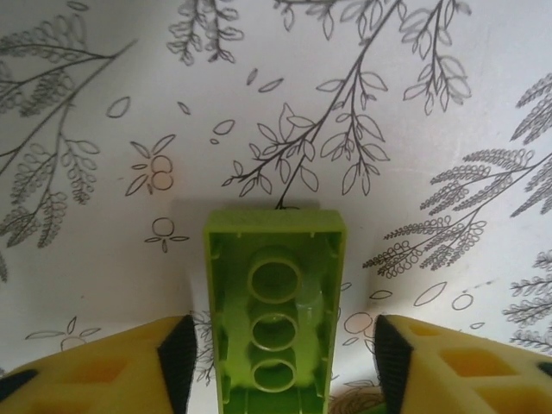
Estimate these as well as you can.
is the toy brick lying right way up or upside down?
it's upside down, with its hollow underside showing.
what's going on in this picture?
a green toy brick sits on a white surface printed with black leafy branches, with yellow and black gripper fingers on either side of it.
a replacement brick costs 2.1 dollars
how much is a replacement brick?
2.1 dollars
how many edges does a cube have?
a cube has 12 edges.
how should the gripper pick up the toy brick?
gently squeeze its long sides
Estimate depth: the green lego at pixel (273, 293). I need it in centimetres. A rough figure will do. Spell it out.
Eight centimetres
